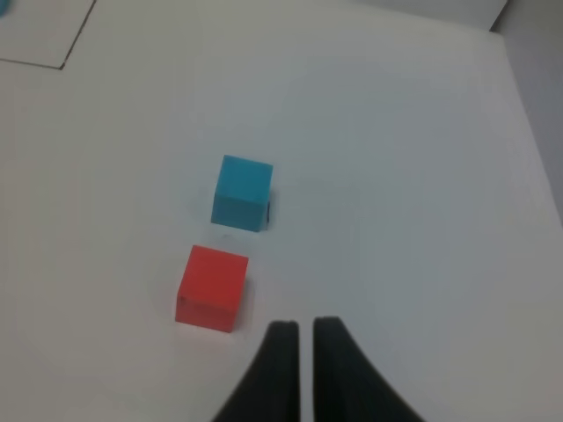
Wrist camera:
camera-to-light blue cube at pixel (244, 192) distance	410 millimetres
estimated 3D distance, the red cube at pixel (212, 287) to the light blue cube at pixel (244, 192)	87 millimetres
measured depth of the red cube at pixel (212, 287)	355 millimetres
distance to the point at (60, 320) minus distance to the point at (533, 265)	-110 millimetres
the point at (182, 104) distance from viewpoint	516 millimetres
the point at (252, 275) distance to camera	414 millimetres
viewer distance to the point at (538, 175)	549 millimetres
